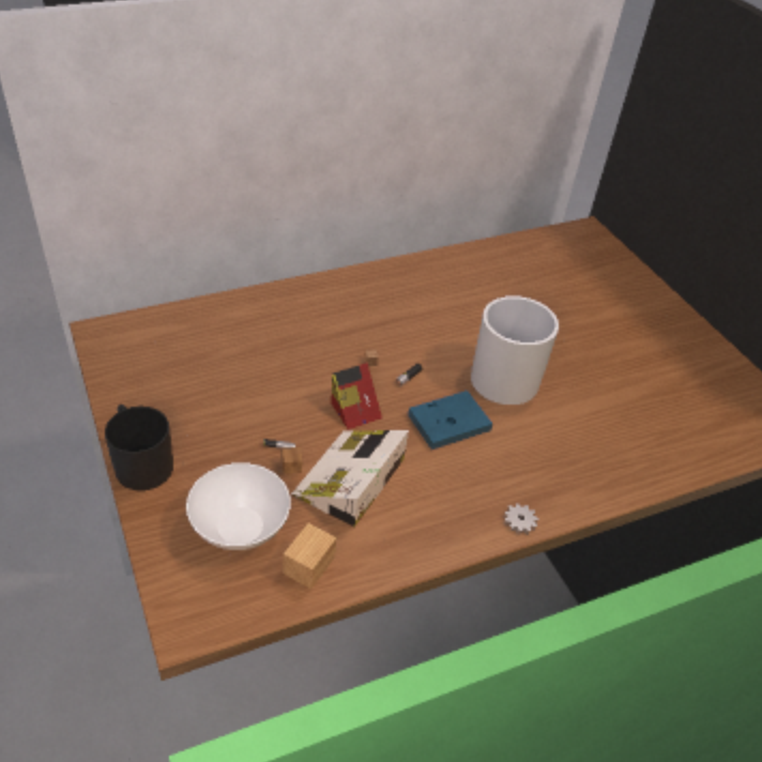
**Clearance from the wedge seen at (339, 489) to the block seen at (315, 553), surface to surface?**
5.3 cm.

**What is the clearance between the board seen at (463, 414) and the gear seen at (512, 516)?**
13.2 cm.

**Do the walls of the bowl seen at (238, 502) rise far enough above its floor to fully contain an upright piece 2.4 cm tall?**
Yes.

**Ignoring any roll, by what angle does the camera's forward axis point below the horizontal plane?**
44 degrees.

